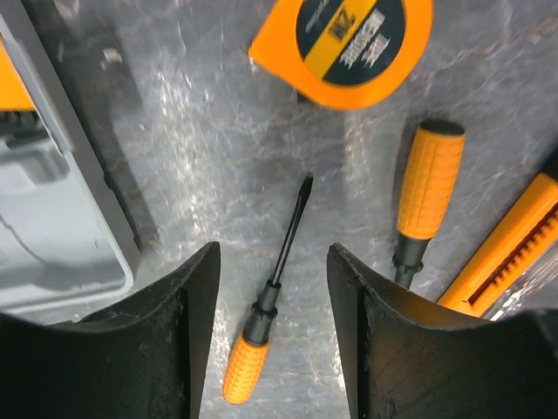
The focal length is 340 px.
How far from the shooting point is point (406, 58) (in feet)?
0.426

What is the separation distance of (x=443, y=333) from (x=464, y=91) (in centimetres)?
14.1

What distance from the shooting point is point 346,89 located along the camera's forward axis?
0.136 m

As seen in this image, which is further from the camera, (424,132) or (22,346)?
(424,132)

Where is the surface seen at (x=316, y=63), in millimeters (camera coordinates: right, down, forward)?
(15, -57, 132)

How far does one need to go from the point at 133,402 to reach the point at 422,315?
6.1cm

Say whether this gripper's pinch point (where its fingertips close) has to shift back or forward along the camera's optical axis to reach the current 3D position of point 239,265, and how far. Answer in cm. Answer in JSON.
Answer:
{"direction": "forward", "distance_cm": 5.1}

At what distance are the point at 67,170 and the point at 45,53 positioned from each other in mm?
52

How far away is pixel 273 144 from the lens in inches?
6.60

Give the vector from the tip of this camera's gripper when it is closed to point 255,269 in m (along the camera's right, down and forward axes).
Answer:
(-0.011, 0.017, 0.052)

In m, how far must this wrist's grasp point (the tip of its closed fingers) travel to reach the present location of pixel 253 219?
0.041

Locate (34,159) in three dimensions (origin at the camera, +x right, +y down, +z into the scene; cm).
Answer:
(-11.4, -2.4, 15.9)

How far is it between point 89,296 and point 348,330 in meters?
0.147

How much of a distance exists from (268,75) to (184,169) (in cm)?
6.3

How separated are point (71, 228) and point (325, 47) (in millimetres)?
162

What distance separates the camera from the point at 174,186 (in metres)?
0.179

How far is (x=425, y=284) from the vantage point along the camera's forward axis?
0.202m

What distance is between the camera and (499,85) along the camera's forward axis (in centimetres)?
15.2

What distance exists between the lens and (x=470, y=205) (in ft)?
0.585

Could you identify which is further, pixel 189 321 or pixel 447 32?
pixel 447 32

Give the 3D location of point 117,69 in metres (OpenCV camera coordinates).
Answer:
(-0.073, -0.064, 0.155)

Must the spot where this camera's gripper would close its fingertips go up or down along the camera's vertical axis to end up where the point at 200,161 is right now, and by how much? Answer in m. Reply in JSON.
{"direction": "up", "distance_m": 0.042}

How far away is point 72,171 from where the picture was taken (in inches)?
5.98

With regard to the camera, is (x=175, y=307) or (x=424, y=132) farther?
(x=424, y=132)

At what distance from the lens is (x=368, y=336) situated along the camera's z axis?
0.085m

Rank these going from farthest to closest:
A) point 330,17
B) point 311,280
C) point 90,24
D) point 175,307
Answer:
1. point 311,280
2. point 90,24
3. point 330,17
4. point 175,307

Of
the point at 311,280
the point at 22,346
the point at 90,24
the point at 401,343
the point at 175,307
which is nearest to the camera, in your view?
the point at 22,346
